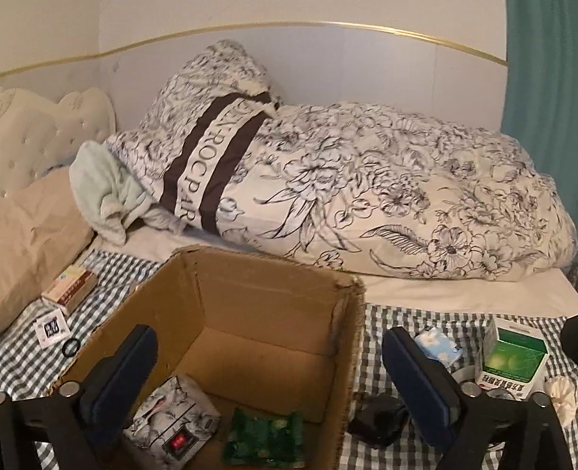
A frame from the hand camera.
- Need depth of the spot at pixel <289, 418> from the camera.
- 0.282 meters.
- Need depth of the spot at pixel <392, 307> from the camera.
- 0.478 meters.
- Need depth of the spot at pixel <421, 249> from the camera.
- 0.507 meters.
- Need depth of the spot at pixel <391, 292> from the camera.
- 0.514 meters.
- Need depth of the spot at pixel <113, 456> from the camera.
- 0.216 meters.
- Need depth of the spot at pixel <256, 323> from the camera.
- 0.382 meters.
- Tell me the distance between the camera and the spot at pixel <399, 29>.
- 0.900 meters.
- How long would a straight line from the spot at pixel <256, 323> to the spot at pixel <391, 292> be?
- 0.269 meters.
